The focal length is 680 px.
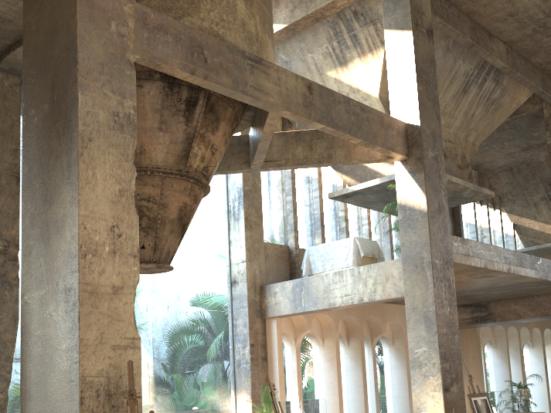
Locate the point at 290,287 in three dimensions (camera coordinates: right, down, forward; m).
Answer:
(0.32, 1.70, 14.14)

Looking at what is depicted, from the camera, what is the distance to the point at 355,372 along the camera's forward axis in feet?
53.5

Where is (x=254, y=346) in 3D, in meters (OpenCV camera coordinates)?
(-0.45, 2.99, 14.27)

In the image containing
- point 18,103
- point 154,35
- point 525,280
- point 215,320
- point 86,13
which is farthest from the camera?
point 215,320

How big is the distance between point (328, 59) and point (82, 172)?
31.7 ft

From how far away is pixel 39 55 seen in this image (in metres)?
7.09

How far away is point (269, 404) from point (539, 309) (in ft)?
26.4

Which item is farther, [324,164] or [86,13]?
[324,164]

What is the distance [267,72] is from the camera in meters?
9.79

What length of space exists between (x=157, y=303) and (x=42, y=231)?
4946 centimetres

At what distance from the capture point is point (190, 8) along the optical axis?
363 inches

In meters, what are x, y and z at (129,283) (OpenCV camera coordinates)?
(-1.35, 0.72, 6.33)

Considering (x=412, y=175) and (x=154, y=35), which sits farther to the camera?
(x=412, y=175)

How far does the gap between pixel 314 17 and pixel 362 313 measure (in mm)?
6978

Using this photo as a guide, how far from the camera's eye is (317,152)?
12.2 metres

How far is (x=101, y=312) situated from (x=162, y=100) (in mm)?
4181

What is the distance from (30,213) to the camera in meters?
6.79

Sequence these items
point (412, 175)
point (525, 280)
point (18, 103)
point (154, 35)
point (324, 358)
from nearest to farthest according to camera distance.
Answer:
point (154, 35)
point (18, 103)
point (412, 175)
point (525, 280)
point (324, 358)

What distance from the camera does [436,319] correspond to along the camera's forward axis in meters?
11.1

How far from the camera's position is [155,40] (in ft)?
27.7

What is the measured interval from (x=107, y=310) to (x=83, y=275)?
378 millimetres

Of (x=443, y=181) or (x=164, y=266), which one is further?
(x=443, y=181)

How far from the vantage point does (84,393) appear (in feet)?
18.9
